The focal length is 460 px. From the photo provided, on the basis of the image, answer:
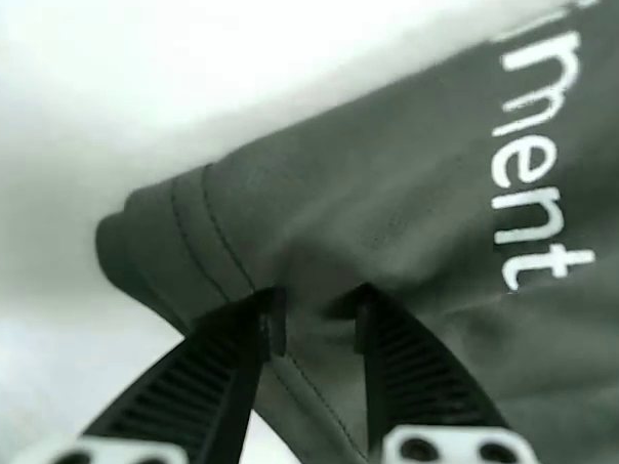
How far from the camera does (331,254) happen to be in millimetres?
129

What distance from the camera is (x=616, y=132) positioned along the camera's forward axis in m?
0.11

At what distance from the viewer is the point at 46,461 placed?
0.230ft

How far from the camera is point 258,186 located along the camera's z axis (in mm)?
125

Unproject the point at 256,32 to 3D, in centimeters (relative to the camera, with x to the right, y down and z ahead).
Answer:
(-1.4, -5.2, 12.2)

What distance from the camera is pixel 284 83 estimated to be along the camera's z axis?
128 millimetres

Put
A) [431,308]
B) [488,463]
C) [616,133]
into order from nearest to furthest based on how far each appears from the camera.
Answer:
1. [488,463]
2. [616,133]
3. [431,308]

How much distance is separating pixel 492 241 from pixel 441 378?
5.3 centimetres

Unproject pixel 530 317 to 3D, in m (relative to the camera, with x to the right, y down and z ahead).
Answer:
(0.065, 0.025, 0.137)

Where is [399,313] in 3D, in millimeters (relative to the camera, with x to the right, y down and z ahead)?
(22, 20, 115)

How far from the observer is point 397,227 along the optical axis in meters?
0.13

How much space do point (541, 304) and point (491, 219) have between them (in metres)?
0.03

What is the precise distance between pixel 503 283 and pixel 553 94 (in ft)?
0.17

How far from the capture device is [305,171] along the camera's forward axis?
0.12m

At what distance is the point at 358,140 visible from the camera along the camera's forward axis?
12.2 cm

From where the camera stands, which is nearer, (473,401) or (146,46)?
(473,401)

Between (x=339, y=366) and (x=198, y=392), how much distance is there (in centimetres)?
6.3

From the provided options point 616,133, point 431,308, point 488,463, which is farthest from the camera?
point 431,308

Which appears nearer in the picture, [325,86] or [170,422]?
[170,422]

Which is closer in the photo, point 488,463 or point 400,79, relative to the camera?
point 488,463

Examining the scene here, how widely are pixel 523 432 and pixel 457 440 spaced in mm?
98

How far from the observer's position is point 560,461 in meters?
0.16
